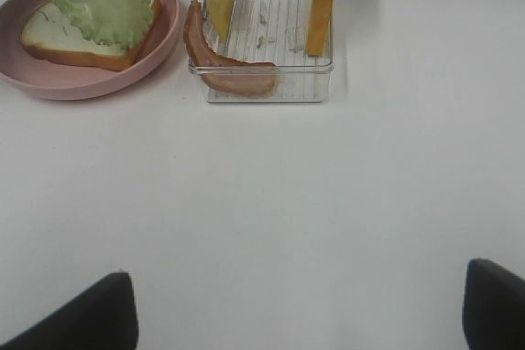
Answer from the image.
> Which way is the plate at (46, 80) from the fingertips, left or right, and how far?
23.9 centimeters left
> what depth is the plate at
46.2 centimeters
